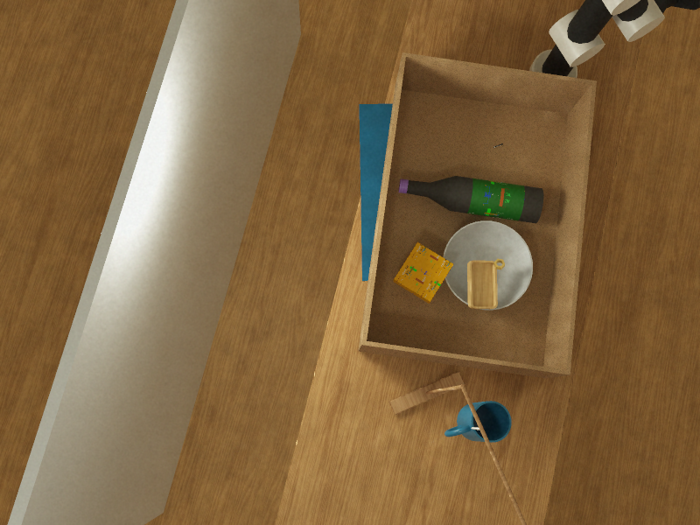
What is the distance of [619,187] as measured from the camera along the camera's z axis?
104.22 inches

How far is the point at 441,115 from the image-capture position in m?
1.78

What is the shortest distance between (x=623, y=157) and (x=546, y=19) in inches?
38.21

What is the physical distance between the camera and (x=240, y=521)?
241.9 cm

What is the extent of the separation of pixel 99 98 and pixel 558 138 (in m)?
1.58

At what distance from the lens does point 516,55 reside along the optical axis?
1819 millimetres

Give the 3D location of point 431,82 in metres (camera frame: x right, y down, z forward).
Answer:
(0.177, -0.389, 1.734)

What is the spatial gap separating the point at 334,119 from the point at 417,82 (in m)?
0.94

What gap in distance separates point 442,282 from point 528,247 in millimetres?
203

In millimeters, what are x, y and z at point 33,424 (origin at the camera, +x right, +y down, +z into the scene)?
(-968, 497, 2452)

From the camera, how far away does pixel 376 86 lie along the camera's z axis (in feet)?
8.81

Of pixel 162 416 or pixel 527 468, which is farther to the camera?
pixel 162 416

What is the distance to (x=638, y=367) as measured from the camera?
2.54 meters

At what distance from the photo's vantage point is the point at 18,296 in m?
2.52

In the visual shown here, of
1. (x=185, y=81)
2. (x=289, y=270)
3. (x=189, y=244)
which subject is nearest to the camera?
(x=185, y=81)

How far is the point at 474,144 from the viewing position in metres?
1.77
